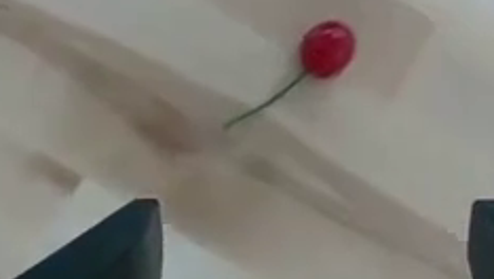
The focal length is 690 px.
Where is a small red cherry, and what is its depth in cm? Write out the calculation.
Pixel: (330, 41)
Edge pixels: (328, 22), (328, 77)
Size in pixels = 77 - 22 = 55 px
Actual size: about 2.2 cm
Depth = focal length * actual size / size in pixels = 690 * 2.2 / 55 = 27.6 cm
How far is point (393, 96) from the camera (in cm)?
29.2
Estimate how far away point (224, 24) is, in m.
0.289
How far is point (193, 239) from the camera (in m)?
0.281
